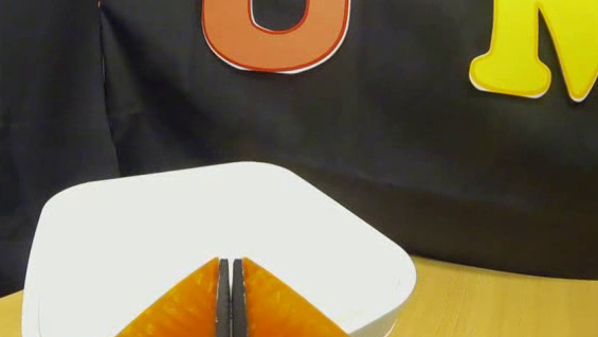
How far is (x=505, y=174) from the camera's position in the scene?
42.5 centimetres

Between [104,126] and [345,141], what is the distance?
20.89 inches

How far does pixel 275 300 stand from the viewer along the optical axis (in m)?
0.122

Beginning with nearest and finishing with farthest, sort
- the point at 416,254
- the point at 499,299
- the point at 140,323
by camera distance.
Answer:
the point at 140,323 < the point at 499,299 < the point at 416,254

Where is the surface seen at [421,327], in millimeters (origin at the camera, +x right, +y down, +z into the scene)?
(178, 251, 401)

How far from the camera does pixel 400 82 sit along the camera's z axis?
1.466ft

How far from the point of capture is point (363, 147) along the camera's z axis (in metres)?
0.510

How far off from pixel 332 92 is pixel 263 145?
0.556 ft

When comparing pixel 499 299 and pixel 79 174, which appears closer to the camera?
pixel 499 299

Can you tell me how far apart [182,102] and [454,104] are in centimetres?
50.1

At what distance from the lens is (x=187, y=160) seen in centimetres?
69.0

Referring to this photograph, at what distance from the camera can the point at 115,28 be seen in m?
0.592

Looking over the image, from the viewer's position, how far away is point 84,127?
0.630 m

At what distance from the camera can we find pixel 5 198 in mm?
543

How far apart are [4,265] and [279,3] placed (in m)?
0.915

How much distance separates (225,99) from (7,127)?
0.474m

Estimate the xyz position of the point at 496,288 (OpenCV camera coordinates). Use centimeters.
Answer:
(32.8, 22.6, 45.1)

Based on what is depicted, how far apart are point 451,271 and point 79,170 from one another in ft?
2.593

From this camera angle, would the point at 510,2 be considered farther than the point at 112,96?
No

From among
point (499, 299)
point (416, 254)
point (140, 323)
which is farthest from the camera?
point (416, 254)

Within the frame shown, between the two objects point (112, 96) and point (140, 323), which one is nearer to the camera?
point (140, 323)

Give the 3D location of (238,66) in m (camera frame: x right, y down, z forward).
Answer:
(-0.101, -0.199, 0.549)

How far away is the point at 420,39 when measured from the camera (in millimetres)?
410
